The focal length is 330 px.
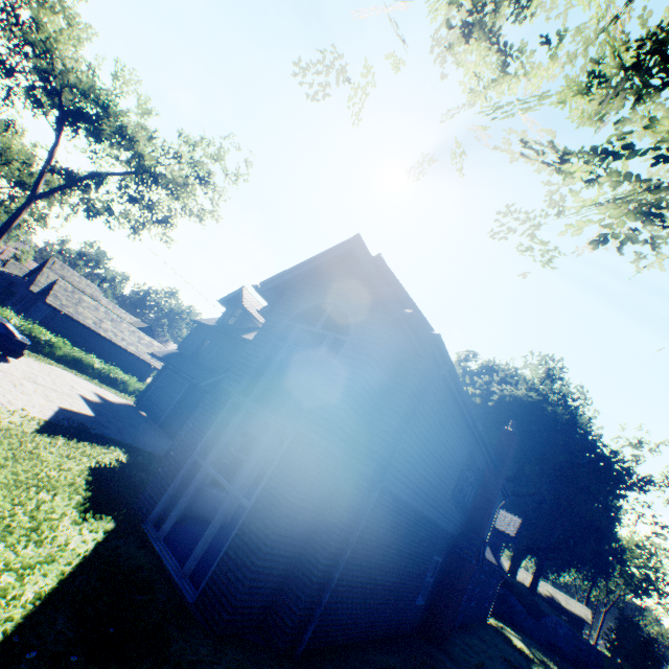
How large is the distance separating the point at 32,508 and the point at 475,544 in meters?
14.0

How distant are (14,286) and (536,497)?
7861 centimetres

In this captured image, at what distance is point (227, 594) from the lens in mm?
5938

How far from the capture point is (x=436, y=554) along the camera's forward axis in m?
11.9

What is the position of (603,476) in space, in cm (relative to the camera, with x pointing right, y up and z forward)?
(2942, -1548, 3656)

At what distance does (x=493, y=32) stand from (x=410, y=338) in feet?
17.7

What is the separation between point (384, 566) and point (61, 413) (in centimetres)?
1240

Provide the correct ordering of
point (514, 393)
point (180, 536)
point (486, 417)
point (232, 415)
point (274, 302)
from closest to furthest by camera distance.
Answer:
1. point (180, 536)
2. point (232, 415)
3. point (274, 302)
4. point (514, 393)
5. point (486, 417)

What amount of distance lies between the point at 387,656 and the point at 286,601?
4432mm

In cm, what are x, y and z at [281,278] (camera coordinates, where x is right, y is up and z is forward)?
(-159, 169, 1009)

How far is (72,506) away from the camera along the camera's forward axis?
740cm

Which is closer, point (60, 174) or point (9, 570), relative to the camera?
point (9, 570)

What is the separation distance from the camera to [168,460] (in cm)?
864

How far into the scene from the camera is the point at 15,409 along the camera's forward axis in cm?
1069

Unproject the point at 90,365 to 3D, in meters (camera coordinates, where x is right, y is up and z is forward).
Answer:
(-20.13, -2.54, 27.59)

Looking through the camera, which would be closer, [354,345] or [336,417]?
[336,417]

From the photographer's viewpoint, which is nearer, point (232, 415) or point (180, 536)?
point (180, 536)

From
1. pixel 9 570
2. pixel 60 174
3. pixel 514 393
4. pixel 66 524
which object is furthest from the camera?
pixel 514 393

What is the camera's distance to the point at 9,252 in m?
69.6

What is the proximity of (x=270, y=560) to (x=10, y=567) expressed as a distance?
13.1 ft

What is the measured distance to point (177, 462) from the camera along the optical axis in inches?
333

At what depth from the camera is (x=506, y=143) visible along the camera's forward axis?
3.74 meters

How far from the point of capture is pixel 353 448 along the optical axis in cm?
760
